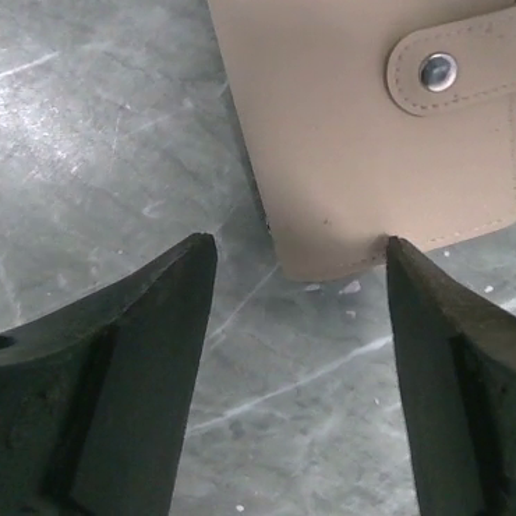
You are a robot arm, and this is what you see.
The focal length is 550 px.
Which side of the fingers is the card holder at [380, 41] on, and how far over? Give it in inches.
right: 0.5 inches

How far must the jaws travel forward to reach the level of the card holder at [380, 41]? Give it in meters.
0.030 meters

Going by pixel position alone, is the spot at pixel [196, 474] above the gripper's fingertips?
no

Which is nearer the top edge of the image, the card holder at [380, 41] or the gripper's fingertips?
the card holder at [380, 41]

